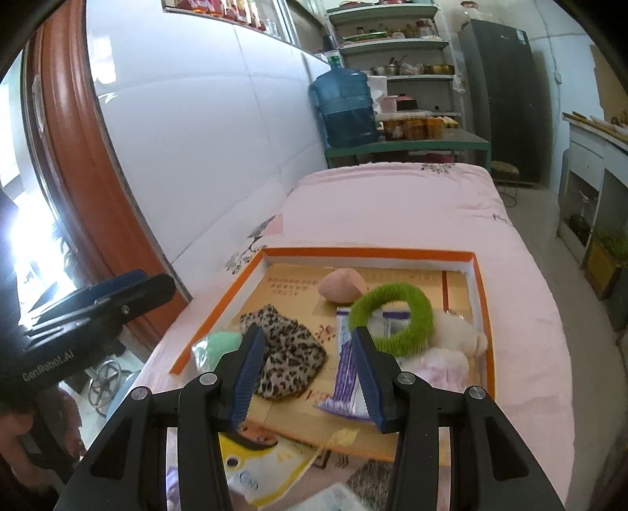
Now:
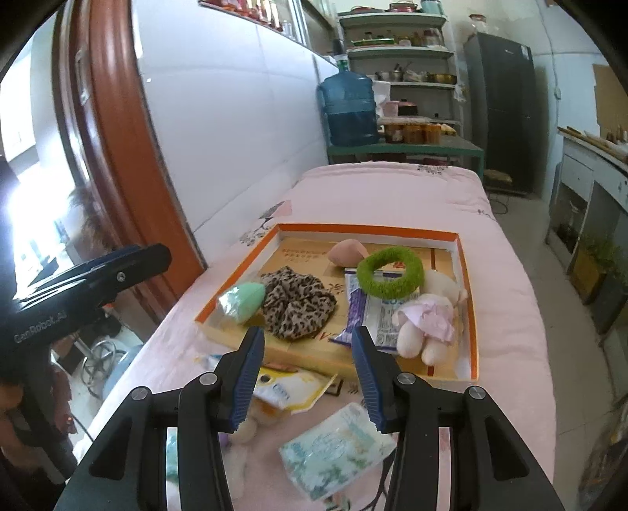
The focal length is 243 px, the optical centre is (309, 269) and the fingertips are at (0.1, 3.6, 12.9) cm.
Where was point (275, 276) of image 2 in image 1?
[255, 320]
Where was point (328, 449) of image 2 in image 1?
out of view
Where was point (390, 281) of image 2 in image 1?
[391, 331]
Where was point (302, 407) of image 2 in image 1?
[274, 498]
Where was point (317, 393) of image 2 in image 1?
[297, 472]
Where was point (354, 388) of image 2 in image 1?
[343, 460]
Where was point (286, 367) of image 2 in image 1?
[264, 437]
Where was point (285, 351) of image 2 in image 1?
[264, 416]
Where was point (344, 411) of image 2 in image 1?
[327, 493]
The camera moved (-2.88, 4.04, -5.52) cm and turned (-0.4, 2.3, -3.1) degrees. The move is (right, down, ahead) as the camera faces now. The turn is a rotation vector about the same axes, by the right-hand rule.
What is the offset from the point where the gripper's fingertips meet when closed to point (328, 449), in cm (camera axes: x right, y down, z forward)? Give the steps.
Match in image 1: out of view, so can't triangulate
Estimated depth ≈ 14.2 cm
Right of the camera ≈ 1.4 cm
Down from the camera ≈ 13.2 cm
From the fingertips = (right, down, depth) - fingertips = (1.4, 13.2, 14.2) - (0.1, 3.6, 12.9) = (1.3, 9.6, 1.3) cm
Would the fingertips close on that exact spot? no
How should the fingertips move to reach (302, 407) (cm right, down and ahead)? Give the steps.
Match in image 1: (274, 498)
Lens distortion: too large to triangulate
Estimated depth ≈ 15.1 cm
Right of the camera ≈ -0.5 cm
Down from the camera ≈ 9.8 cm
From the fingertips = (right, down, depth) - fingertips = (-0.5, 9.8, 15.1) - (0.1, 3.6, 12.9) = (-0.6, 6.2, 2.2) cm
Would the fingertips close on that exact spot? no
